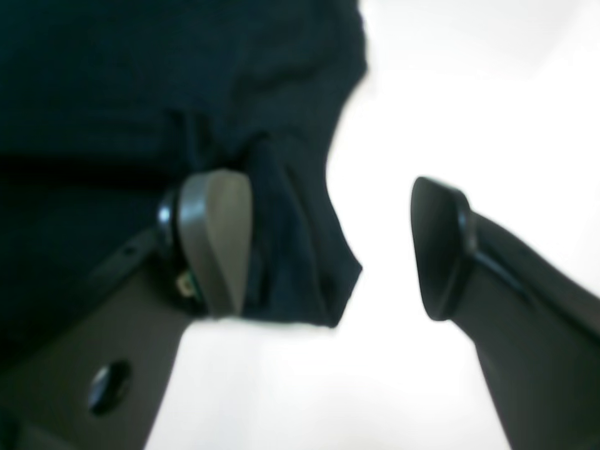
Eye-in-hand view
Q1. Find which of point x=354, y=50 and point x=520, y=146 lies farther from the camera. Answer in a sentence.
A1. I'd go with point x=520, y=146.

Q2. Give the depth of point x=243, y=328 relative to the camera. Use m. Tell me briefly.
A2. Approximately 0.191 metres.

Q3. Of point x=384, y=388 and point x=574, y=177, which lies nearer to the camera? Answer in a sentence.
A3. That's point x=384, y=388.

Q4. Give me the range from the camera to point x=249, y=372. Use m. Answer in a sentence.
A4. It's roughly 0.192 metres from the lens.

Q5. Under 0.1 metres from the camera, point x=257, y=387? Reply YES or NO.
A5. NO

